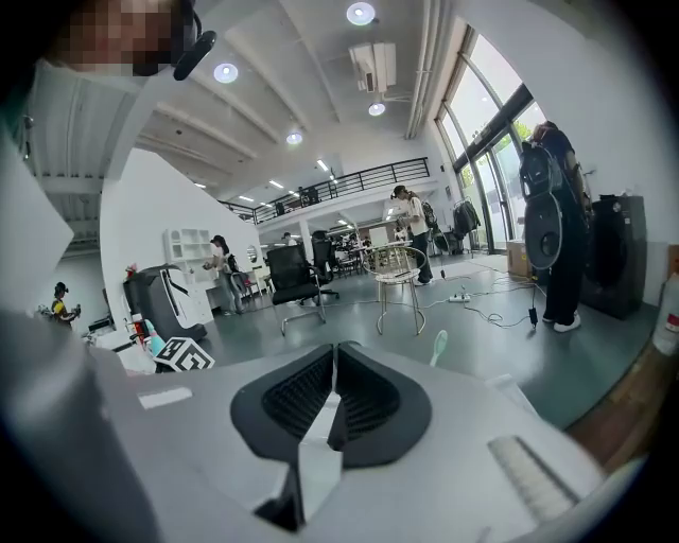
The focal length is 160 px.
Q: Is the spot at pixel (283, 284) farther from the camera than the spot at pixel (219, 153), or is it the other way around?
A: The spot at pixel (219, 153)
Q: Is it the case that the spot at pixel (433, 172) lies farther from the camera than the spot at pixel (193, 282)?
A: Yes
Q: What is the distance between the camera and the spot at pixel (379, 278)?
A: 1.33 m
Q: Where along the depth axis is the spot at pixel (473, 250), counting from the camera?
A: 3.50 m
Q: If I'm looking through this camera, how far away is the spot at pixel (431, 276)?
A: 2.18 m
